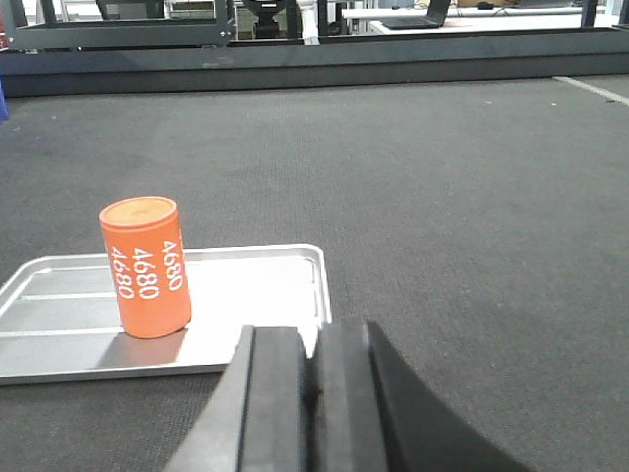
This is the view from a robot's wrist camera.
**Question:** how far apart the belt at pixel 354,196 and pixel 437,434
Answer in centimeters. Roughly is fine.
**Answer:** No belt in view, so I can't say.

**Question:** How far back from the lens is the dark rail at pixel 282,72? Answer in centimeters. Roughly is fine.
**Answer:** 100 cm

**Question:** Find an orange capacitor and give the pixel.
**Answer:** 146,267

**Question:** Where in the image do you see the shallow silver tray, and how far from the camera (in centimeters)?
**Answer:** 42,317, 37 cm

